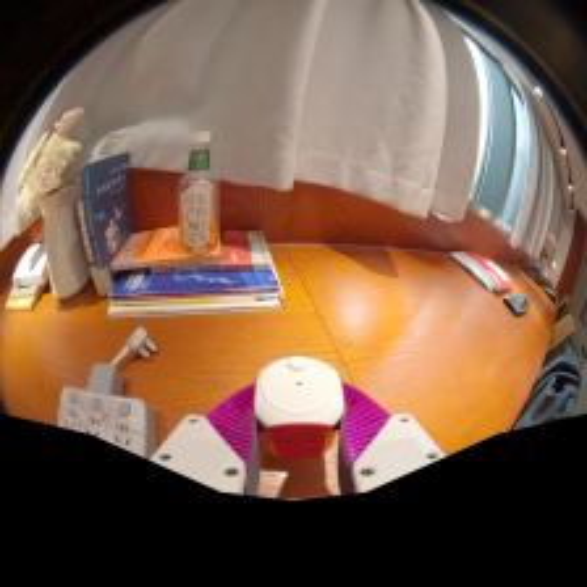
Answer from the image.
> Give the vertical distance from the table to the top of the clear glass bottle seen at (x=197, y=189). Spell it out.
nine inches
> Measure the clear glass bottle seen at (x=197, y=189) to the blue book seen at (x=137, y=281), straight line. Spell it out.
seven inches
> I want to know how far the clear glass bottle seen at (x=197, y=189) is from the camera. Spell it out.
twelve inches
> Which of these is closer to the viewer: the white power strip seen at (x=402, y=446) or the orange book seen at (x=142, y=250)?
the white power strip
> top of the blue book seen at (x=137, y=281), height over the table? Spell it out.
one inch
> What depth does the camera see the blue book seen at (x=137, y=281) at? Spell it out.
thirteen inches
